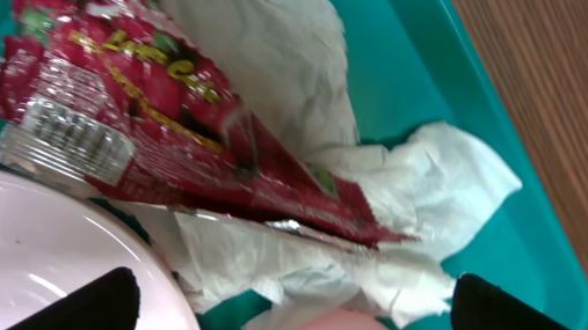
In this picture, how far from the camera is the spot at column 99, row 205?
approx. 5.7 inches
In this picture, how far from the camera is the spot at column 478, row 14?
approx. 6.2 inches
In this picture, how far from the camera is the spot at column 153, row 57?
approx. 4.2 inches
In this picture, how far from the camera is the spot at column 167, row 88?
approx. 4.3 inches
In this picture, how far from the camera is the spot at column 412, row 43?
approx. 6.0 inches
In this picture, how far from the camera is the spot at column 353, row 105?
approx. 6.2 inches
